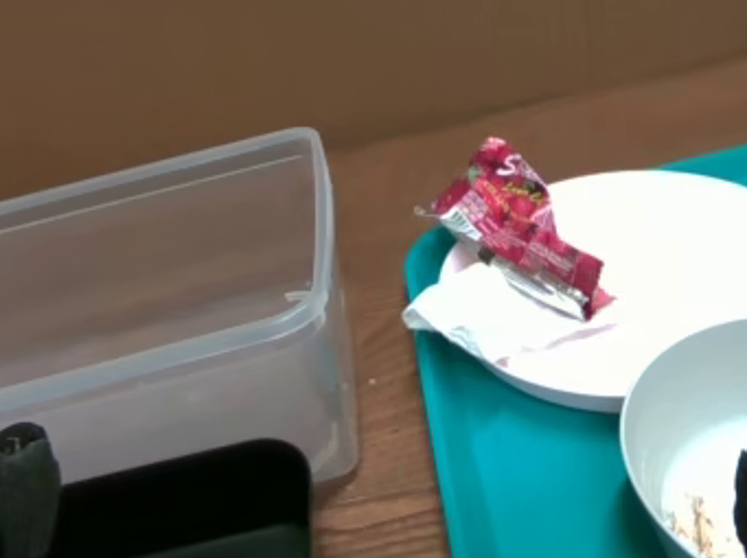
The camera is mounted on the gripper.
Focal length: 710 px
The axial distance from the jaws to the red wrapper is 28 cm.
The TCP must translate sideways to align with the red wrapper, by 5 cm to the right.
